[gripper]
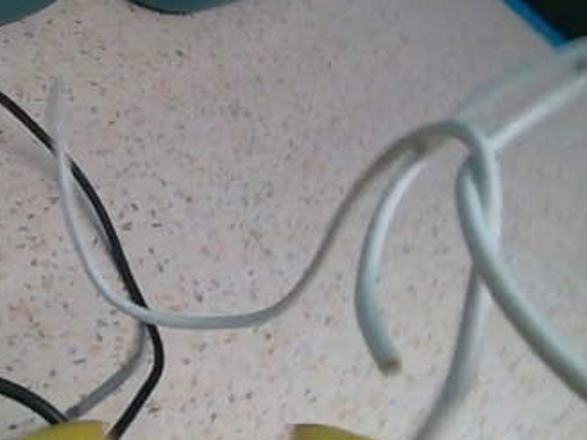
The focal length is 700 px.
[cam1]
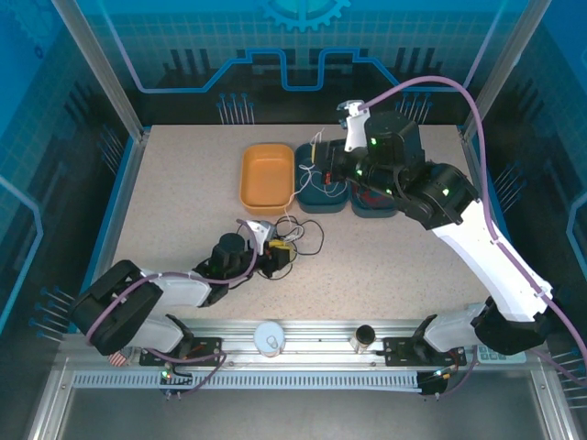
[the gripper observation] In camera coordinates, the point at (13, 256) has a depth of 20.1 centimetres.
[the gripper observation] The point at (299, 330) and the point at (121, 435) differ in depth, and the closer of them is the point at (121, 435).
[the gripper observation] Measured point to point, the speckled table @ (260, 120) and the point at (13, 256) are 14.5 centimetres apart.
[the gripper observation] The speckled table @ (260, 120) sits 31.6 centimetres from the camera.
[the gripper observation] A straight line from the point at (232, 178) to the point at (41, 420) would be 13.1 centimetres long.
